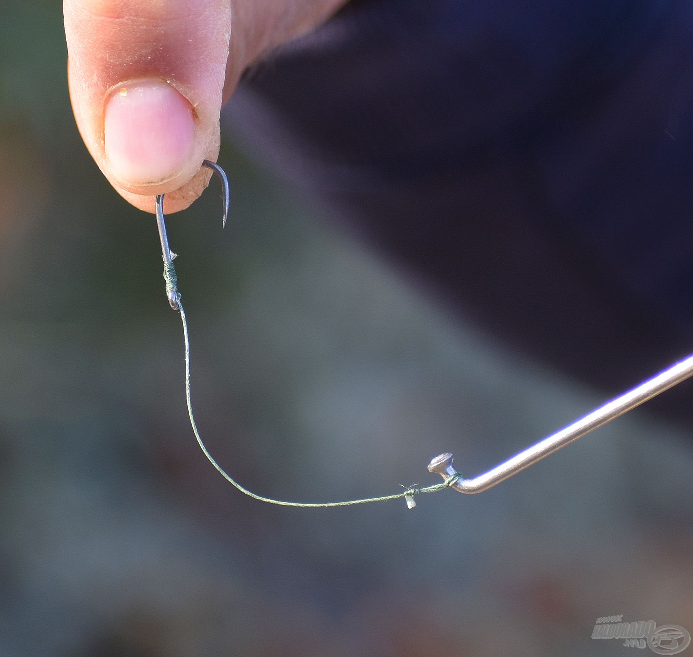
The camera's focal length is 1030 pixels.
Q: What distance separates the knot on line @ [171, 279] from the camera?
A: 5.0 in
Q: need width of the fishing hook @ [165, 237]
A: 0.3 in
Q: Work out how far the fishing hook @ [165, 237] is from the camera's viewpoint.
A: 4.9 in
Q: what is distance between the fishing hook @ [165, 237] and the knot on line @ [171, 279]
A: 0.2 in
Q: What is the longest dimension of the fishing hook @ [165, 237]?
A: 0.7 in
